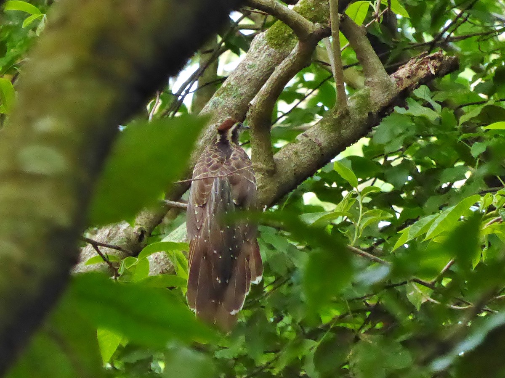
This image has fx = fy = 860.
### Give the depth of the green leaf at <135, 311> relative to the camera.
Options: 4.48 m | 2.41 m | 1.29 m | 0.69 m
0.69 m

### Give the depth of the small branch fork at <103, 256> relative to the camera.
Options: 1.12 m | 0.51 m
1.12 m

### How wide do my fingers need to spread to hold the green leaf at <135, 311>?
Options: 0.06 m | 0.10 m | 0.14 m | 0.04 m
0.04 m

